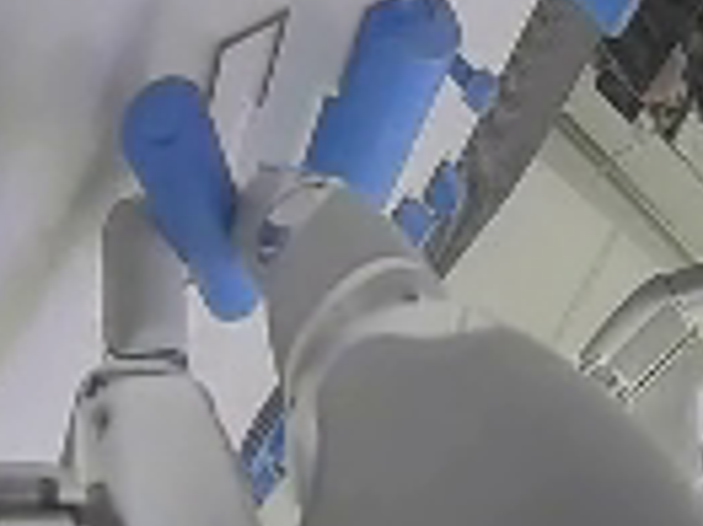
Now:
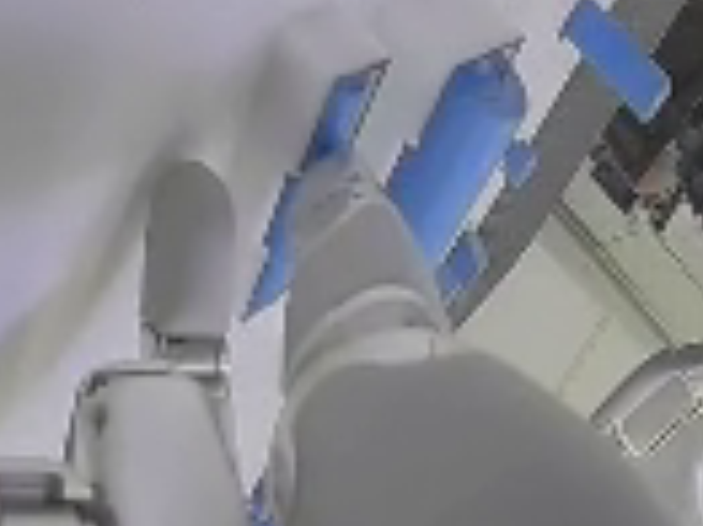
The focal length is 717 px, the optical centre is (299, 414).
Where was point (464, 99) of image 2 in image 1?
[386, 40]
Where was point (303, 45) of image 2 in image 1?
[185, 10]
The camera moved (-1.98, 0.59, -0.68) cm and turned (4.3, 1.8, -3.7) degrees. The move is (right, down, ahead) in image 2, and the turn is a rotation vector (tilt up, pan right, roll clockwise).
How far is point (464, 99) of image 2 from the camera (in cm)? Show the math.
Match in image 1: (386, 40)
Lens distortion: too large to triangulate
Depth by eye ≈ 14.9 cm
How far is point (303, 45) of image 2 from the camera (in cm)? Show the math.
Match in image 1: (185, 10)
Lens distortion: too large to triangulate
Depth by eye ≈ 12.1 cm
